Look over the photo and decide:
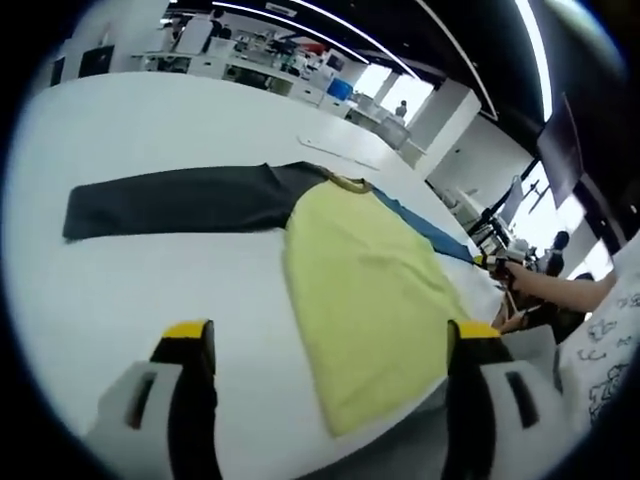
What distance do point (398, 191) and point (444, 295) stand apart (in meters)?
0.373

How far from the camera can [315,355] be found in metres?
0.175

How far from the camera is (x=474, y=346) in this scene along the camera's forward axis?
0.069 metres

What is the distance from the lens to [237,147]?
0.352m

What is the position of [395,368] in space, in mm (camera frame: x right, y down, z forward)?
(76, 156, 199)

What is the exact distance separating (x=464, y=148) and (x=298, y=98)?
4.397m

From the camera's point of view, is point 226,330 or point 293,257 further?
point 293,257

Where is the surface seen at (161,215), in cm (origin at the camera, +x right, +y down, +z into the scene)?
(-18.9, -2.1, 18.0)

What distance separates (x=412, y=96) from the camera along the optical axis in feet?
16.088

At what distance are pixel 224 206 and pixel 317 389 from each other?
228mm

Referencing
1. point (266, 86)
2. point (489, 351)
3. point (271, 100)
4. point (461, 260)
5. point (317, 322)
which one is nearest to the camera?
point (489, 351)

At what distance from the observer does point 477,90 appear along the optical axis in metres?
2.821

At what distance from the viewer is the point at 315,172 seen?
409mm

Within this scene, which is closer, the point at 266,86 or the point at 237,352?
the point at 237,352

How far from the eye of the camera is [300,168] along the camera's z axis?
0.395 meters

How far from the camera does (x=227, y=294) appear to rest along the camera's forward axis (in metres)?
0.174

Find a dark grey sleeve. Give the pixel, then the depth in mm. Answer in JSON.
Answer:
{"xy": [170, 205], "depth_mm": 194}

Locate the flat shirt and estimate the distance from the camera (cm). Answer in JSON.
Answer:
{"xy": [370, 290], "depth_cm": 26.7}

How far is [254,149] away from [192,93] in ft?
1.355
